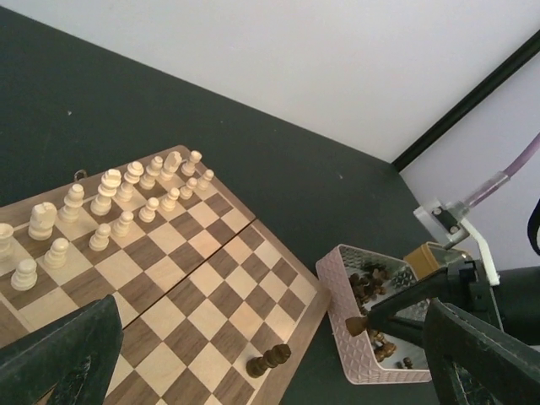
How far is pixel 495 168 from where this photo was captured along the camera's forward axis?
80.6 centimetres

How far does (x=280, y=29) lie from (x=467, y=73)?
50.9 centimetres

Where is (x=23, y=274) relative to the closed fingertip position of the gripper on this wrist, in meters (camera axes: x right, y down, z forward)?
(-0.175, 0.016, 0.134)

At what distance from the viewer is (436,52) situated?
74.5 cm

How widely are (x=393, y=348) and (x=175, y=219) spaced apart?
12.88 inches

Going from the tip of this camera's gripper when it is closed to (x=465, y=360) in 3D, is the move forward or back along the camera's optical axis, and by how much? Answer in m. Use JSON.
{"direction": "back", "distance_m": 0.020}

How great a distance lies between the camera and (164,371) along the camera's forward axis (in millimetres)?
261

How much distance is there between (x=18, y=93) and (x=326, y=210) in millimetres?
477

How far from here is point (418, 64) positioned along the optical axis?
75.7 centimetres

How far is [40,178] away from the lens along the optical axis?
0.330m

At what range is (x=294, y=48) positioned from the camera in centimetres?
65.5

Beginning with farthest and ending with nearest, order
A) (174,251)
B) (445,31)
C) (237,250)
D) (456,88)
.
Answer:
(456,88) > (445,31) > (237,250) > (174,251)

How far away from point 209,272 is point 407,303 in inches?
7.56

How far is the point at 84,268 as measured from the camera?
276 mm

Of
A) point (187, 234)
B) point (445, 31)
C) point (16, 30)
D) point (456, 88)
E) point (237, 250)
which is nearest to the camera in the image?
point (187, 234)

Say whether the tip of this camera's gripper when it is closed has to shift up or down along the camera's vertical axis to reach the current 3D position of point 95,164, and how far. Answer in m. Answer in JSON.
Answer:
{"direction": "up", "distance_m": 0.080}

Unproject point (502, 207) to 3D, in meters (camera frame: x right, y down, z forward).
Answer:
(0.550, 0.007, 0.778)

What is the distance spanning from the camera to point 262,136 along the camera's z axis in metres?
0.645

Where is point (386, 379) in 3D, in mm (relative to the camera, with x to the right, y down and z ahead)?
(140, 211, 397)

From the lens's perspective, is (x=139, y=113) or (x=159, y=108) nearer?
(x=139, y=113)

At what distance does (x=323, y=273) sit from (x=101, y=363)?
40.6 cm

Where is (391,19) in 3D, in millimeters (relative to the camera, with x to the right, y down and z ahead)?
(241, -372, 657)

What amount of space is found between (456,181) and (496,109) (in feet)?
0.667

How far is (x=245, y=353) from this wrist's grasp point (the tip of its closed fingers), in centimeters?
24.2

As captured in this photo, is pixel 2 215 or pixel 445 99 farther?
pixel 445 99

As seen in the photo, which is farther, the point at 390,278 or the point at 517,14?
the point at 517,14

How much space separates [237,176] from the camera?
0.516 metres
